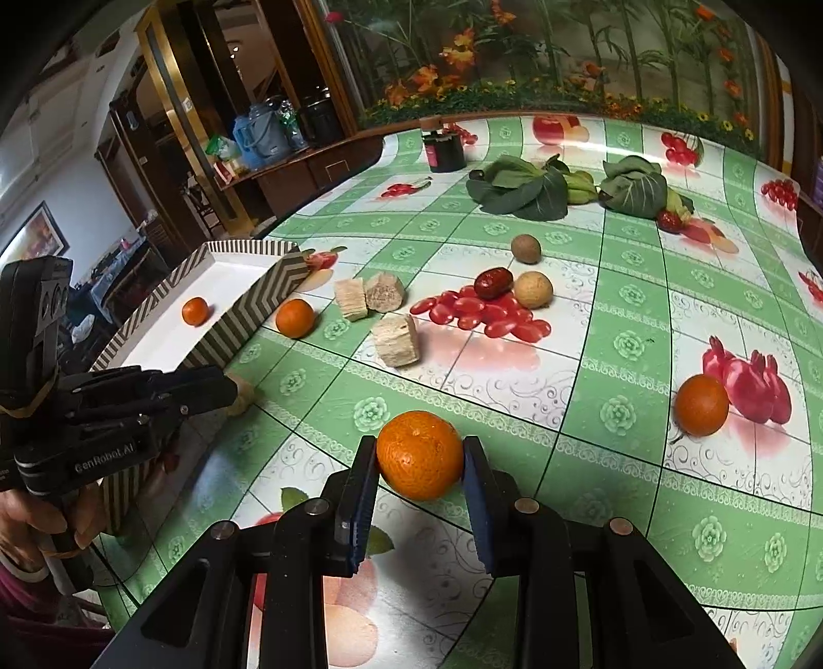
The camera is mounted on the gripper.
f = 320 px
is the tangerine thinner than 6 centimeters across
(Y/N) Y
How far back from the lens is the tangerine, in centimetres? Approximately 10.1 centimeters
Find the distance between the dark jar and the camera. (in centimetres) Approximately 37.8 centimeters
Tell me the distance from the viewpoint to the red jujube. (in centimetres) Approximately 19.7 centimeters
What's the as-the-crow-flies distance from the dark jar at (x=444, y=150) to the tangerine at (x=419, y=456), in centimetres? Approximately 44.0 centimeters
